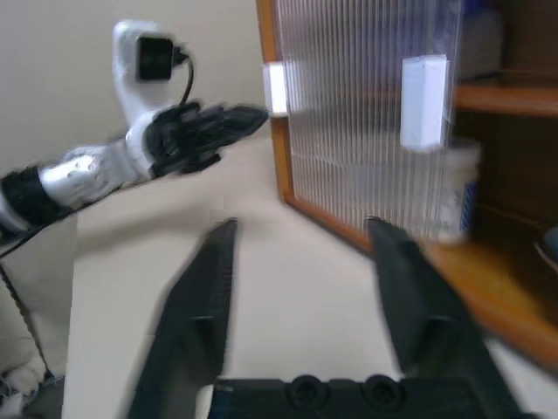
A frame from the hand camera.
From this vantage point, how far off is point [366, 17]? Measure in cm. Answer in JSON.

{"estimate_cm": 27.2}

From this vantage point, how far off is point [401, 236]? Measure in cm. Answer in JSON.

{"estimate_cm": 9.4}

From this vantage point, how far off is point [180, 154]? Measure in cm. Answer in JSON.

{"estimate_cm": 33.0}

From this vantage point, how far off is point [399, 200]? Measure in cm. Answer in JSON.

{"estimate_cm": 30.2}

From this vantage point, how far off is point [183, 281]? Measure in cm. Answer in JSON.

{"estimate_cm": 8.0}

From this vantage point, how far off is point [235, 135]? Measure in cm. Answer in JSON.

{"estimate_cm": 32.6}

